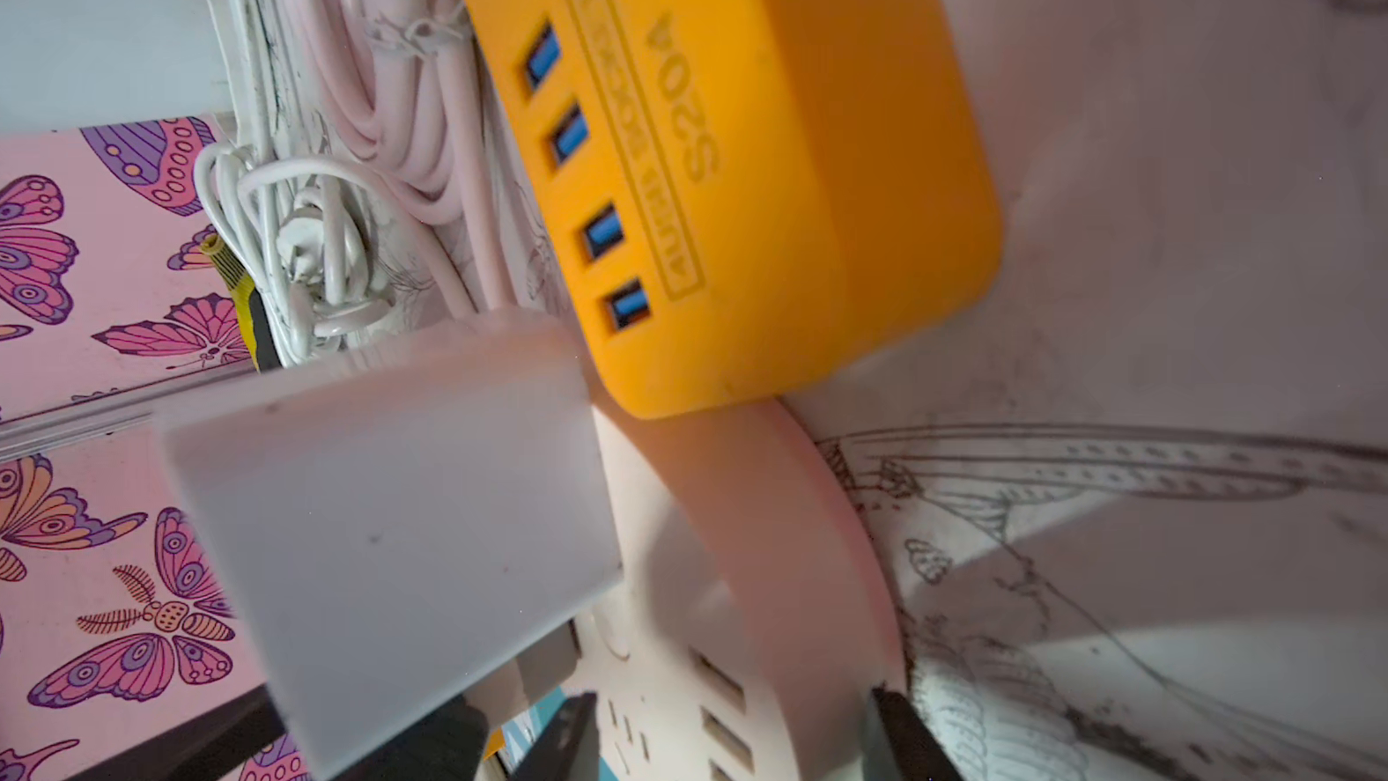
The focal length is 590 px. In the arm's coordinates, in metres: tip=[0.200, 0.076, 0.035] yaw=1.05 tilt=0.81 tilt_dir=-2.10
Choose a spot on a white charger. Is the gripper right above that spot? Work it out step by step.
White charger: pixel (401, 534)
Where the gripper would land: (732, 732)
Error right in the image ≈ -0.027 m
Error up in the image ≈ 0.039 m
Image right, in the arm's axes = (cos(yaw), sin(yaw)) = (cos(1.05), sin(1.05)) = (0.498, 0.867)
Image up, in the arm's axes = (-sin(yaw), cos(yaw)) = (-0.867, 0.498)
Move = error right · image right + error up · image up = -0.027 · (0.498, 0.867) + 0.039 · (-0.867, 0.498) = (-0.047, -0.004) m
New position = tip + move = (0.200, 0.076) + (-0.047, -0.004) = (0.153, 0.072) m
Distance to move = √((-0.047)² + (-0.004)²) = 0.047 m
Lined up (within 0.02 m)? 0.047 ≥ 0.02, so no
